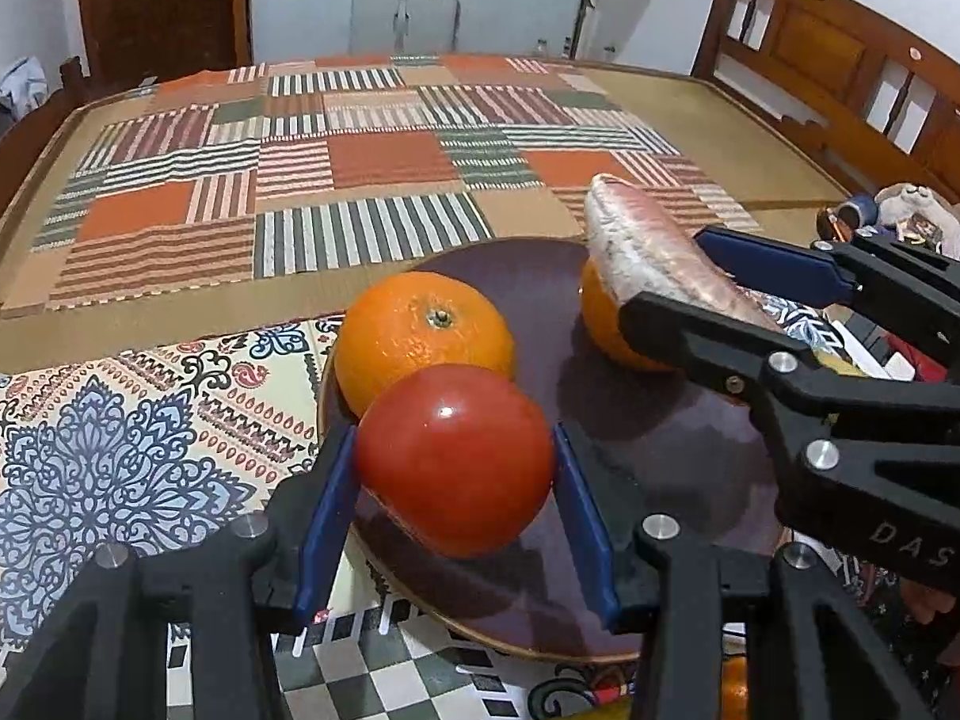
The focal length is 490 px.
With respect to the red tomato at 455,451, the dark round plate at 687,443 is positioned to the right in the frame.
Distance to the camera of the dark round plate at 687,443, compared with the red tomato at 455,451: farther.
